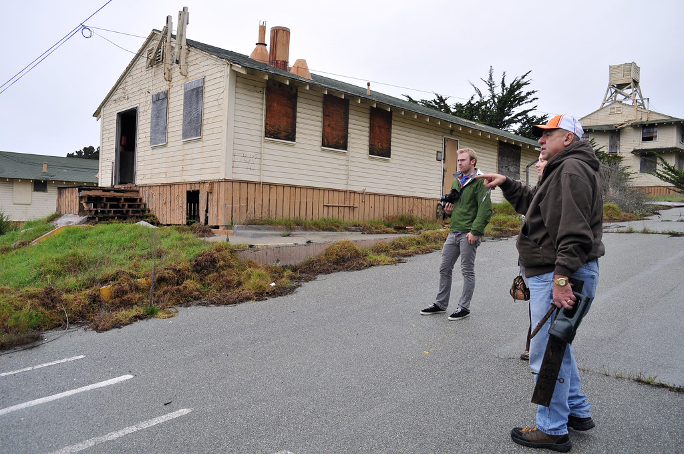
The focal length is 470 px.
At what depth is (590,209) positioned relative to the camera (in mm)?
2834

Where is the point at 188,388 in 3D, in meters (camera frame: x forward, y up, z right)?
(3.85, -1.34, -1.27)

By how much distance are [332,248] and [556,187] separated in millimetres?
6767

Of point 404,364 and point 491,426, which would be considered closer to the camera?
point 491,426

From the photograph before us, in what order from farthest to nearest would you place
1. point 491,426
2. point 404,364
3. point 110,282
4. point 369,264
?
point 369,264, point 110,282, point 404,364, point 491,426

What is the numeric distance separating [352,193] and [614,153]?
104 feet

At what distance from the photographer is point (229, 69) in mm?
11195

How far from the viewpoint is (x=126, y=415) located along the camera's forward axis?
340cm

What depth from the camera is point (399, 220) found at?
598 inches

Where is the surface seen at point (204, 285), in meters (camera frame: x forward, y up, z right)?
(7.40, -0.93, -2.18)

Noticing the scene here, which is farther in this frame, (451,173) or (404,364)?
(451,173)

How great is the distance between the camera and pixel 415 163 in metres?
16.0

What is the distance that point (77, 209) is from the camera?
13266mm

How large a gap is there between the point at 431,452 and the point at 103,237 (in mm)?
8975

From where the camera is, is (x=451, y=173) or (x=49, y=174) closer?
(x=451, y=173)

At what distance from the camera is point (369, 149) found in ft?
47.2

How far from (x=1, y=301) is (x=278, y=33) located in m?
11.4

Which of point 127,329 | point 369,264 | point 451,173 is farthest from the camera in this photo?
point 451,173

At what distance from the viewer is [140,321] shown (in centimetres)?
589

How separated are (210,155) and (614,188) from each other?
52.9ft

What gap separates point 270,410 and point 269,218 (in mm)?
8730

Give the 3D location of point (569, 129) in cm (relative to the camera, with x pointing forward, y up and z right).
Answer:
(302, 63, 147)

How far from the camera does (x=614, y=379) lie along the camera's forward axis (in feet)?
12.8
